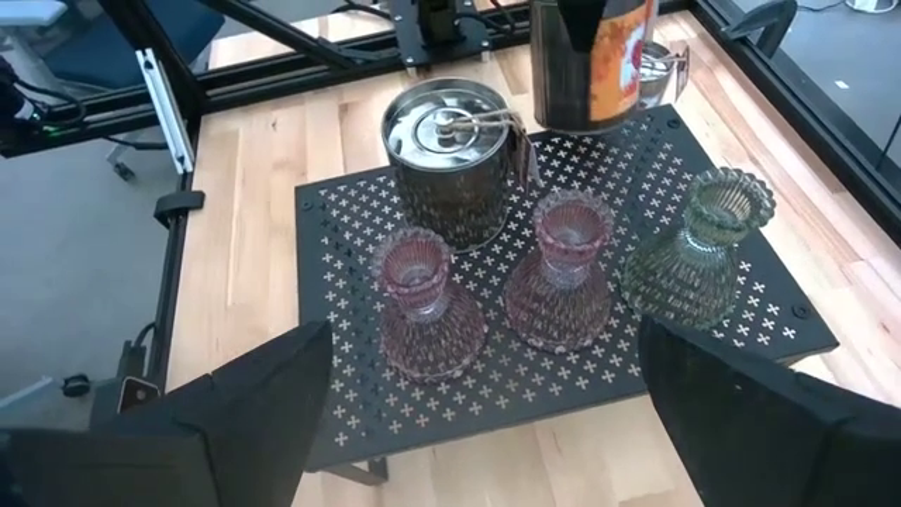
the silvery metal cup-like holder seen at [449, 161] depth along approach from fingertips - 16 cm.
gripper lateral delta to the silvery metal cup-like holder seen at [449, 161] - Left by 1 cm.
